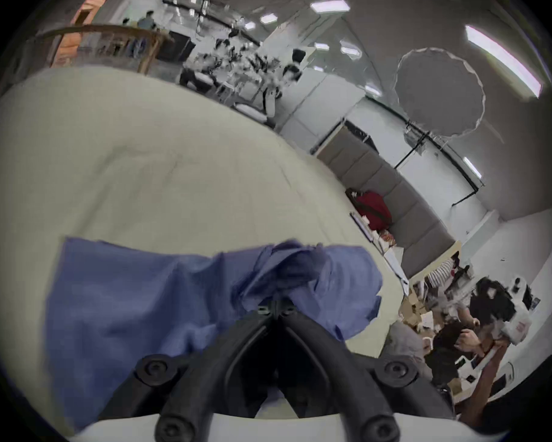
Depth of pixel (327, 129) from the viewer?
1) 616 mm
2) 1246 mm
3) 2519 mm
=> 3) 2519 mm
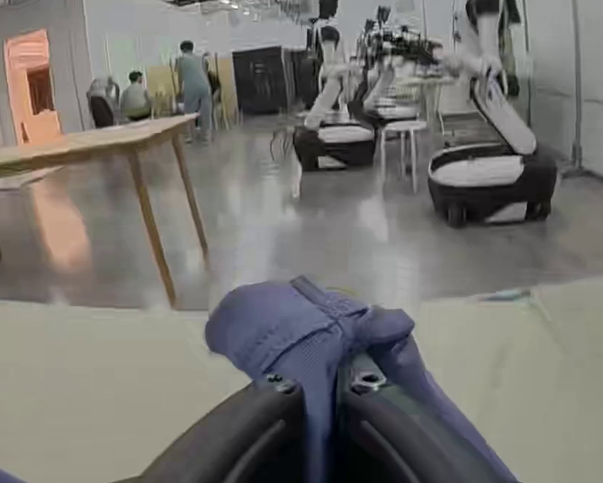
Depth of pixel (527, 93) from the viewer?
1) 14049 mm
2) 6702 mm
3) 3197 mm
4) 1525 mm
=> 3) 3197 mm
